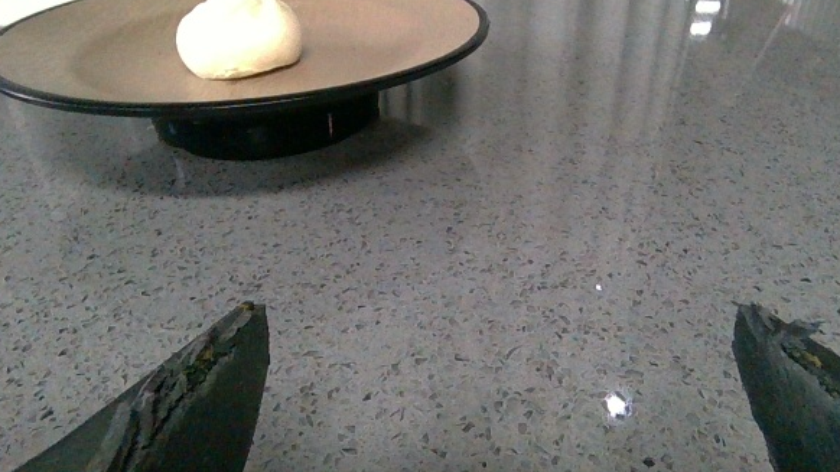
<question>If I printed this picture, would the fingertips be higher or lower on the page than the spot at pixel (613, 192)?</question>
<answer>lower</answer>
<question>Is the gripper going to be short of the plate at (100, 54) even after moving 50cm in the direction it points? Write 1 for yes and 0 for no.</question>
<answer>0</answer>
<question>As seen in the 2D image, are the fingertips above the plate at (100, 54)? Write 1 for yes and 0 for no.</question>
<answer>0</answer>
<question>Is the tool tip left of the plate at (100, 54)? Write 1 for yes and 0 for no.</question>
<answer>0</answer>
